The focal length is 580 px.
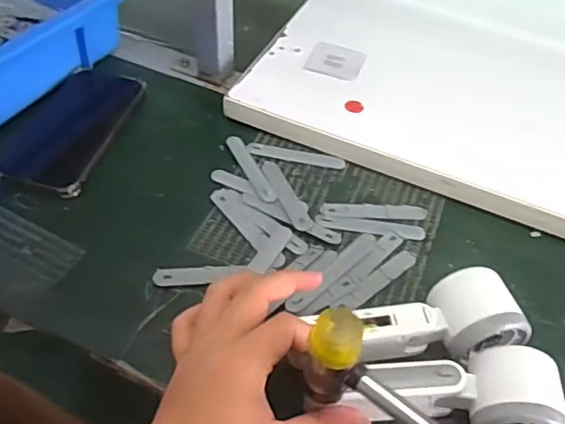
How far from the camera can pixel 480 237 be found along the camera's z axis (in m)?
0.513

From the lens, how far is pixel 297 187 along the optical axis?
536mm

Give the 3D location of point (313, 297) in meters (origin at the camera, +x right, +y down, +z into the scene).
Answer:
(0.024, 0.067, 0.449)

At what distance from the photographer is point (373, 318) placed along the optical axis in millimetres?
403

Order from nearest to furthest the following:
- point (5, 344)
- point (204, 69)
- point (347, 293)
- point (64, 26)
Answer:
point (347, 293) → point (64, 26) → point (204, 69) → point (5, 344)

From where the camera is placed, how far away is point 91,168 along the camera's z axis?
21.02 inches

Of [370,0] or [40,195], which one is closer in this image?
[40,195]

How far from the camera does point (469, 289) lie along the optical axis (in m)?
0.415

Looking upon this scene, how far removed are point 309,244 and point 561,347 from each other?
212 millimetres

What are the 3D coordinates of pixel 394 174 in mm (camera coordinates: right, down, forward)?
(107, -36, 551)

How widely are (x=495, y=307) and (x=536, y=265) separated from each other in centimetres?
11.9

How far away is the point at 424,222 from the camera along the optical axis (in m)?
0.516

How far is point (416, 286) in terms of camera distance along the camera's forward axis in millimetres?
474

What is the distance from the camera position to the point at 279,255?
1.573 feet

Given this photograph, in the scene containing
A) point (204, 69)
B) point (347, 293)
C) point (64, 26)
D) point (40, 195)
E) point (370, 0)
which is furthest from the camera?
point (370, 0)

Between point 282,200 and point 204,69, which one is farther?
point 204,69

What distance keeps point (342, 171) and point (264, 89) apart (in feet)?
0.390

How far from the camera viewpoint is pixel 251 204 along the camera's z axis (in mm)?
512

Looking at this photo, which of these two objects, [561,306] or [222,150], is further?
[222,150]

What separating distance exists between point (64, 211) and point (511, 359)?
0.376 m

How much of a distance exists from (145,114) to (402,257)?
11.57 inches

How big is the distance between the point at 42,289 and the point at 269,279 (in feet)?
0.626

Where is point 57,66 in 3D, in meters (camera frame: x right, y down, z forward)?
(-0.228, -0.148, 0.585)
